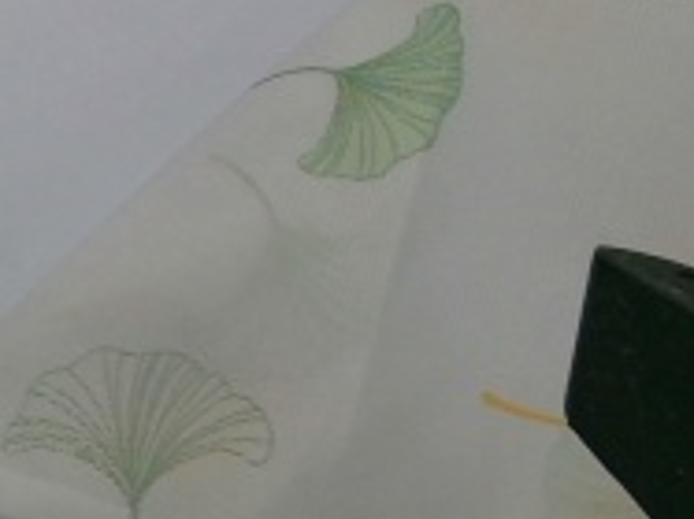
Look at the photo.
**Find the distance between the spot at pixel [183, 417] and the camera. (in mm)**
205 millimetres

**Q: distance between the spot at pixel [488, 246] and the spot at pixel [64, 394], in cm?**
12.8 centimetres

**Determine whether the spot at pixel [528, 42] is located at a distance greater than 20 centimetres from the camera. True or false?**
true

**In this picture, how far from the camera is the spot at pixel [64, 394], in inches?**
8.0 inches

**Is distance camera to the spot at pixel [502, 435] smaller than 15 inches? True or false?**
true

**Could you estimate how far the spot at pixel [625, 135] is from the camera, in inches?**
10.9 inches

